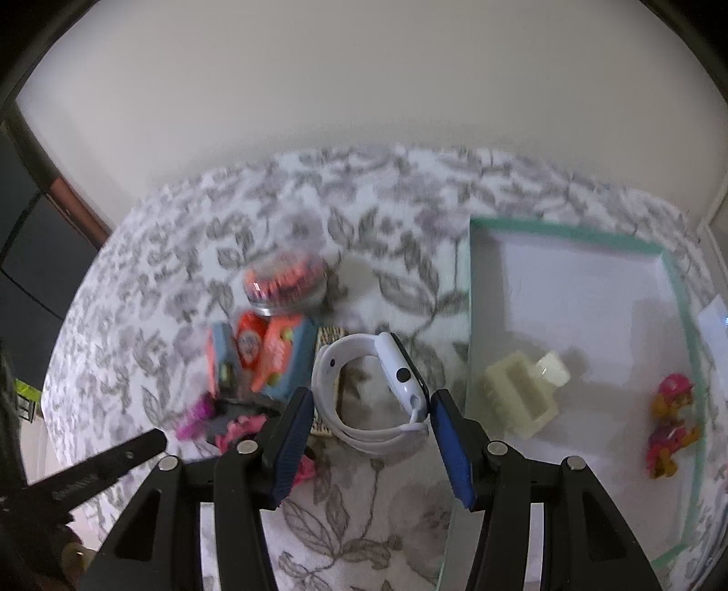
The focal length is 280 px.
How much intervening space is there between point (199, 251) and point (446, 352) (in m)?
0.333

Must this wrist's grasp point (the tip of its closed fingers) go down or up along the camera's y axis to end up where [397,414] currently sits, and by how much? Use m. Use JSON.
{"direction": "down", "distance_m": 0.027}

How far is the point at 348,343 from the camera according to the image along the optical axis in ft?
0.421

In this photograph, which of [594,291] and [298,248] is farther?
[298,248]

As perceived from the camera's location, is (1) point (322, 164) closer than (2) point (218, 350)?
No

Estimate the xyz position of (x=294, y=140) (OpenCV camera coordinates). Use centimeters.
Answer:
(-12.3, -29.6, 37.9)

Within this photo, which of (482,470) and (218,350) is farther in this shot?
(218,350)

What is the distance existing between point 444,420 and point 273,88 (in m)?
0.468

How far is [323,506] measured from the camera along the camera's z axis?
161 millimetres

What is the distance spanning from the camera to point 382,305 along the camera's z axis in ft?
0.731

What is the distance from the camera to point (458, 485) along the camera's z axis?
73 millimetres

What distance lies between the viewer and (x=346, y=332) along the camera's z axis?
21.0cm

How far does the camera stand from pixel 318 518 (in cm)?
15.7

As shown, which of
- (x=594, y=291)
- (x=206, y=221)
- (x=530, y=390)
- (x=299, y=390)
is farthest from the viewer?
(x=206, y=221)

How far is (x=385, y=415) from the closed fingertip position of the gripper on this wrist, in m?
0.062

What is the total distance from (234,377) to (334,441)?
86mm

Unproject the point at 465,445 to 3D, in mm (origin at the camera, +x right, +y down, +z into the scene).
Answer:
(30, 39, 78)

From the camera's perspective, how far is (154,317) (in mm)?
285

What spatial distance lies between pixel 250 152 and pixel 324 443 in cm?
49.8

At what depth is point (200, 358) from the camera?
0.238 meters

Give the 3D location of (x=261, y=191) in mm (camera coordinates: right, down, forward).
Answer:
(-154, -185, 347)

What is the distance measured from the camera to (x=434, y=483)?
0.512 feet

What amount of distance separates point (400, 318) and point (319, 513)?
0.517ft

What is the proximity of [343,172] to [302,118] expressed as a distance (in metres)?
0.141

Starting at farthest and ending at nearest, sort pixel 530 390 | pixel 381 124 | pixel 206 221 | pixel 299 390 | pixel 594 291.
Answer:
pixel 206 221 > pixel 381 124 > pixel 594 291 > pixel 530 390 > pixel 299 390

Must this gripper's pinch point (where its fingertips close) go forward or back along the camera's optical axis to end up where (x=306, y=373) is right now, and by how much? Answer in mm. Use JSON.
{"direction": "forward", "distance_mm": 72}

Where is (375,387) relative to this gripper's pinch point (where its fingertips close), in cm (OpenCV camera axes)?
(0.3, 1.1, 6.5)
